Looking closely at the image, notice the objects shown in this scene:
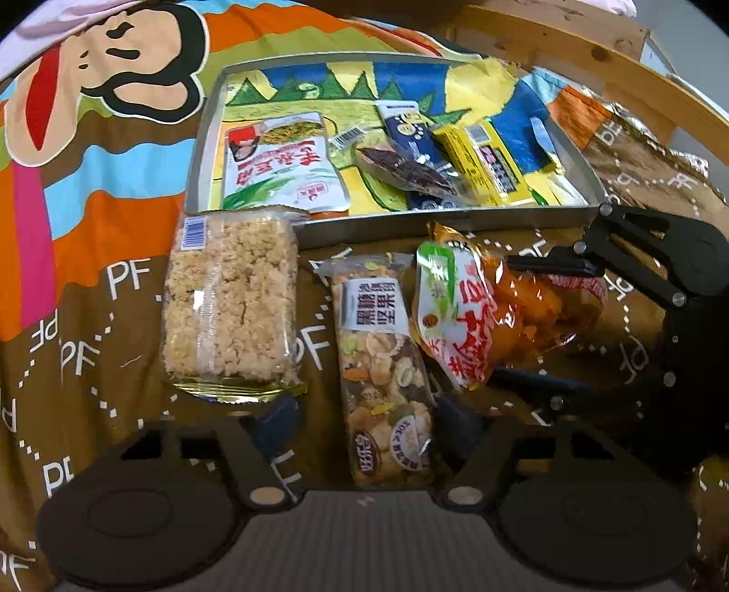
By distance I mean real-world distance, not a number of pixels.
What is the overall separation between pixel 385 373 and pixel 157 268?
159mm

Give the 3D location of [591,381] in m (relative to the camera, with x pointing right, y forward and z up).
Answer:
(0.134, 0.167, -0.039)

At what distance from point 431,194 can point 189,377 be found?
20.2 cm

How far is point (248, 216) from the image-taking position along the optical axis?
176 millimetres

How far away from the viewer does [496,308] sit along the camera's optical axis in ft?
0.544

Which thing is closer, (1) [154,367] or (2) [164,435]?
(2) [164,435]

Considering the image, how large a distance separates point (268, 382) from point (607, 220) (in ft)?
0.652

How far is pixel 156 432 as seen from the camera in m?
0.081

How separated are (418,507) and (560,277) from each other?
0.165 m

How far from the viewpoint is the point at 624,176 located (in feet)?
0.856

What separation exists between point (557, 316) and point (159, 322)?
0.231 m

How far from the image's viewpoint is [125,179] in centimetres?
21.0

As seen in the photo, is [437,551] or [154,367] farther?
[154,367]

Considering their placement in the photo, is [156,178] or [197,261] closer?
[197,261]

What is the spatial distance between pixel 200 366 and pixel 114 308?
7.9cm

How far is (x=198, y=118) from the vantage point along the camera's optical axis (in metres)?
0.269

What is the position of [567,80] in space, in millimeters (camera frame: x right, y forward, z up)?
(256, 294, 302)

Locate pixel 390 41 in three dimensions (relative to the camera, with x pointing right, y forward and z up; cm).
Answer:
(3.3, 36.7, 39.7)

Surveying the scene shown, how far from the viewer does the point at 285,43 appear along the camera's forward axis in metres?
0.301

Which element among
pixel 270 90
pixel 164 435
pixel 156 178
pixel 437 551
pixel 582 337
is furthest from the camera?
pixel 270 90

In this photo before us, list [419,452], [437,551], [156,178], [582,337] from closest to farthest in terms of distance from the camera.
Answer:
[437,551]
[419,452]
[582,337]
[156,178]

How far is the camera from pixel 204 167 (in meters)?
0.236

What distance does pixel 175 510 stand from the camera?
48 millimetres
